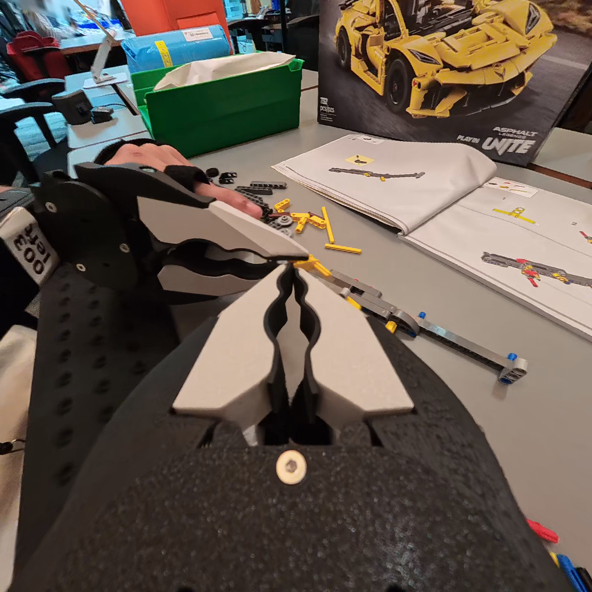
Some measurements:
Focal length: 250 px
Is the green bin at (224, 102) more remote from the camera than the grey beam assembly at (416, 323)? Write 1 for yes and 0 for no.
Answer: 1
Where along the depth axis is the open instruction booklet at (448, 208), counting from the camera in centimetres?
Answer: 29.7 centimeters
For this image, determine the depth of the tabletop at (493, 418). In centimetres, please.
Answer: 15.9 centimeters
What's the depth of the spot at (369, 392) in this frame in centimetres?
Answer: 6.8 centimeters
What's the camera depth reading for the spot at (522, 285) in centimetres?
Answer: 21.9 centimeters
Is the spot at (228, 291) less than 9 centimeters out from the lens? Write 1 for yes and 0 for no.
Answer: 0
